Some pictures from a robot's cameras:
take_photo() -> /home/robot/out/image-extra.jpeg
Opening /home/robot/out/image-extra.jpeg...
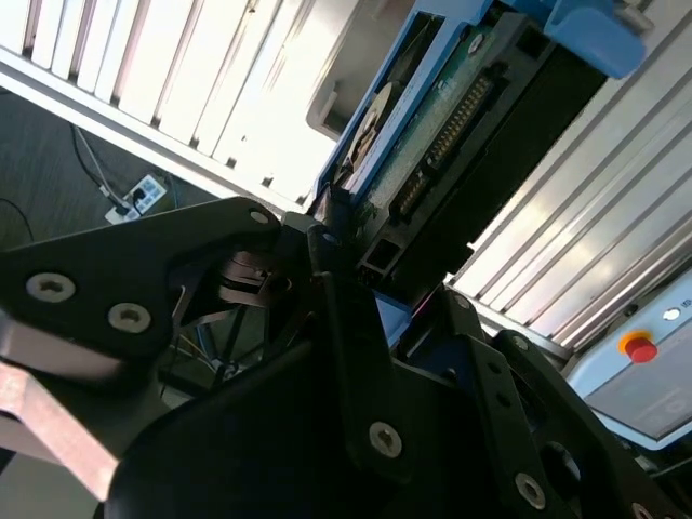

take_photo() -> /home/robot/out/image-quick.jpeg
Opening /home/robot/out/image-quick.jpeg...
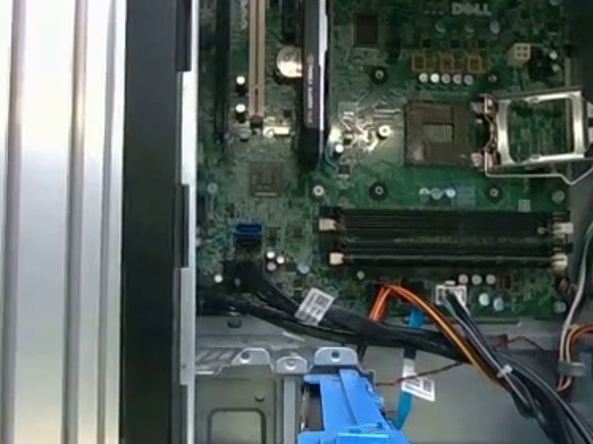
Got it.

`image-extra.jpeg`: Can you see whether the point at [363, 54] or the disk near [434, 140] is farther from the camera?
The point at [363, 54].

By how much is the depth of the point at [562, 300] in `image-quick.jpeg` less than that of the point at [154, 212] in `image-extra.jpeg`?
99.1 cm.

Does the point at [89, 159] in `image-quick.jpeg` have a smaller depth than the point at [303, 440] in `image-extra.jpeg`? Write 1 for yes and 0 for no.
0

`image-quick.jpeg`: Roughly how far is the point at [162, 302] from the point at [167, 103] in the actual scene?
7.4 cm.

